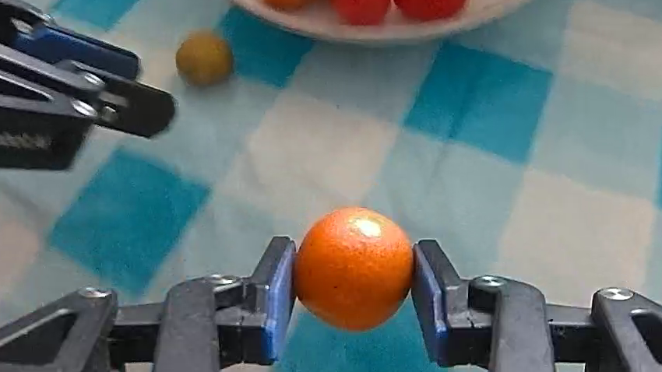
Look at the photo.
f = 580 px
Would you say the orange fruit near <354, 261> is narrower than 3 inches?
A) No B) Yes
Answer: B
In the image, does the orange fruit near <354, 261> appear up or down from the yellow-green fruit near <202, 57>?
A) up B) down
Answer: B
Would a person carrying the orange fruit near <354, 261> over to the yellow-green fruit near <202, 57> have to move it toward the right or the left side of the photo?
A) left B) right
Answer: A
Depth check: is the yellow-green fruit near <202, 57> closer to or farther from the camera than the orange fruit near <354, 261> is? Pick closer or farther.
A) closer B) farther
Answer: B
